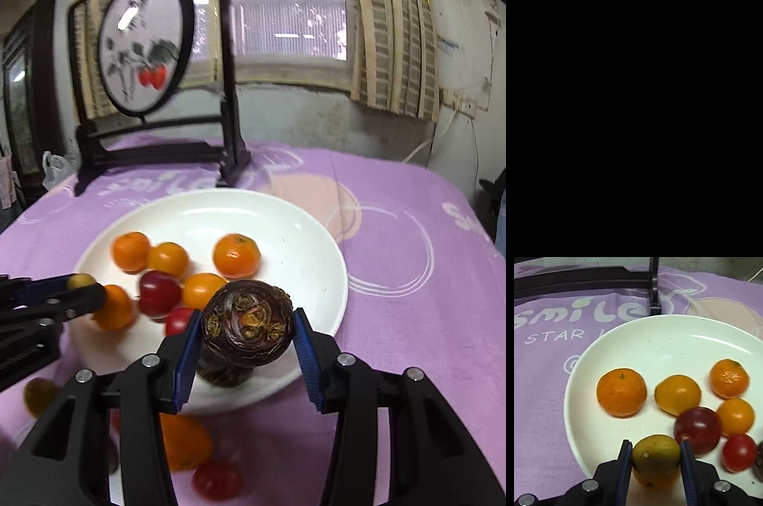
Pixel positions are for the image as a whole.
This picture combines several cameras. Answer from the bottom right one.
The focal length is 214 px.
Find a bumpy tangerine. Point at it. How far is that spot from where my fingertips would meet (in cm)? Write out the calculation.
Where the fingertips would meet: at (654, 447), depth ≈ 13.1 cm
Bumpy tangerine: at (621, 392), depth ≈ 17.3 cm
Forward = object depth − fingertip depth = 17.3 − 13.1 = 4.2 cm
Right of the fingertips ≈ -2.7 cm
Down from the fingertips ≈ -3.4 cm
Total distance = √(forward² + right² + down²) = √(4.2² + (-2.7)² + (-3.4)²) = 6.0 cm
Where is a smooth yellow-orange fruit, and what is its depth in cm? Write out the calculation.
Position in the image: (677, 394)
Edges: (656, 404), (697, 384)
Size in the image = √((697 − 656)² + (404 − 384)²) = 46 px
Physical size ≈ 4.0 cm
Depth = focal length × physical size ÷ size in the image = 214 × 4.0 ÷ 46 = 18.6 cm
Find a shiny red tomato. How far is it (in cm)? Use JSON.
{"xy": [738, 451], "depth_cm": 15.1}
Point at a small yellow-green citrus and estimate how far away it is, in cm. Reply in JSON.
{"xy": [656, 455], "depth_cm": 10.8}
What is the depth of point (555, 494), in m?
0.143
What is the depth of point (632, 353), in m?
0.239
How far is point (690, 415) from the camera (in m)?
0.157
